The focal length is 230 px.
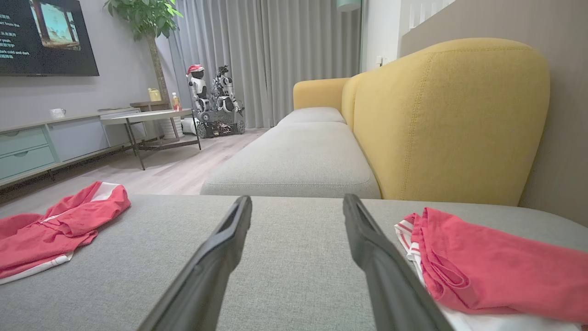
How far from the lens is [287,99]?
12.174 ft

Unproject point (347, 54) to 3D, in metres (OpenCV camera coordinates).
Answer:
(0.785, -1.931, 3.349)

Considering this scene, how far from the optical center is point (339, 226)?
35.5 cm

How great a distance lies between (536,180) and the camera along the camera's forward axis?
0.506m

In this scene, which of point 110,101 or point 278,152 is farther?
point 110,101

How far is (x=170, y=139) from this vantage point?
315.8 centimetres

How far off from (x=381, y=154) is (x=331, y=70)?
3221mm

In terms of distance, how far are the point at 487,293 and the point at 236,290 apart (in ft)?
0.801

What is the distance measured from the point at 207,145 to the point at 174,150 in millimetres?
385

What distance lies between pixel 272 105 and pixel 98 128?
236.2cm

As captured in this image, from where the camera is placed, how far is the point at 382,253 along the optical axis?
0.075m

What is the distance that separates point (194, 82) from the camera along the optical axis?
347.6 cm

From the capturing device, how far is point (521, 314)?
0.626ft

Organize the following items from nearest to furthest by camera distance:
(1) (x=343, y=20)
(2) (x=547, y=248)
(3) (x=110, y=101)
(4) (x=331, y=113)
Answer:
(2) (x=547, y=248)
(4) (x=331, y=113)
(3) (x=110, y=101)
(1) (x=343, y=20)

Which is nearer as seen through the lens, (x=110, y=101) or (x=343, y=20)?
(x=110, y=101)

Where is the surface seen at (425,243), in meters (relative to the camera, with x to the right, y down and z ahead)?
(0.153, 0.069, 0.262)

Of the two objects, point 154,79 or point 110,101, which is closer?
point 110,101

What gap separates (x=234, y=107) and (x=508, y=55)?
3384mm

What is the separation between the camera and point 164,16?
281.5 cm

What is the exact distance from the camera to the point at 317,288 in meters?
0.247

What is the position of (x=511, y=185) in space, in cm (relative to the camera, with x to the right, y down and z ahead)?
(51.6, 0.2, 52.0)

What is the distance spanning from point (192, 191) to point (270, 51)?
289.3 centimetres

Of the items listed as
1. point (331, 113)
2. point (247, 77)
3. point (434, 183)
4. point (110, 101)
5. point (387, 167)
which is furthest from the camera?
point (247, 77)
